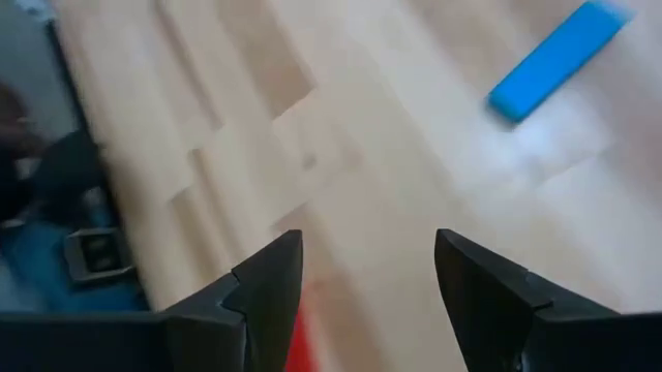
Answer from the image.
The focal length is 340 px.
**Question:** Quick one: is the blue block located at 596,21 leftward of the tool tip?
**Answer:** no

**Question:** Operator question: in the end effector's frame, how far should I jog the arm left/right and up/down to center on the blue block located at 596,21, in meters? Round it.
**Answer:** right: 0.14 meters; up: 0.08 meters

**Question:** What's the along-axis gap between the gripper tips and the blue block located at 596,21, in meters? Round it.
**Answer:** 0.11 meters

